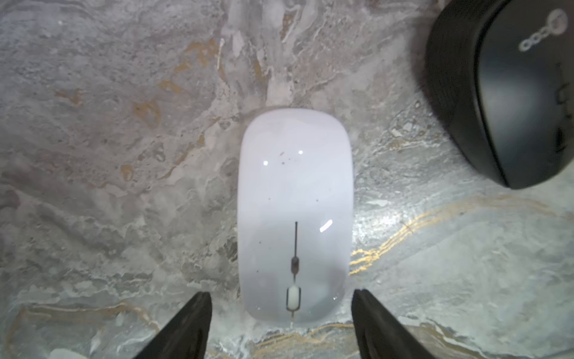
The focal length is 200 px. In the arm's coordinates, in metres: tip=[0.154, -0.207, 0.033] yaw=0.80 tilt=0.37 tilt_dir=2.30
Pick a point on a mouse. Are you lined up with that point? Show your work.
Mouse: pixel (499, 56)
Where the gripper would land: (281, 276)
Offset right in the picture ≈ 0.086 m
Offset up in the picture ≈ 0.098 m
Picture right, in the arm's axes = (cos(yaw), sin(yaw)) = (cos(0.80), sin(0.80)) = (0.697, 0.717)
Picture up, in the arm's axes = (-sin(yaw), cos(yaw)) = (-0.717, 0.697)
Move = offset right × picture right + offset up × picture up = 0.086 × (0.697, 0.717) + 0.098 × (-0.717, 0.697) = (-0.010, 0.130) m
Goal = tip + move = (0.154, -0.207) + (-0.010, 0.130) = (0.144, -0.077) m
Length of the move = √((-0.010)² + 0.130²) = 0.130 m
Lined up (within 0.02 m)? 0.130 ≥ 0.02, so no
